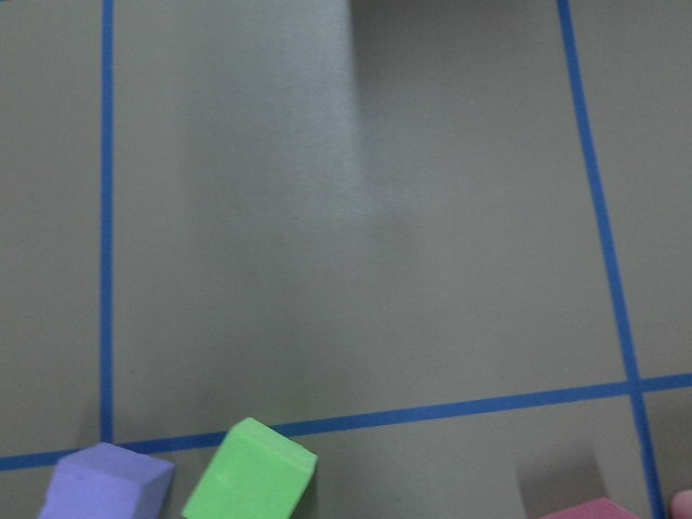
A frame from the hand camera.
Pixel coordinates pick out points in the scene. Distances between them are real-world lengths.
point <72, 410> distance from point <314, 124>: 29.4 cm.
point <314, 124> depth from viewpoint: 41.6 cm.
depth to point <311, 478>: 36.9 cm.
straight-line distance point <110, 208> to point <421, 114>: 26.7 cm.
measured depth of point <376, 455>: 37.1 cm.
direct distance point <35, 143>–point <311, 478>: 35.5 cm.
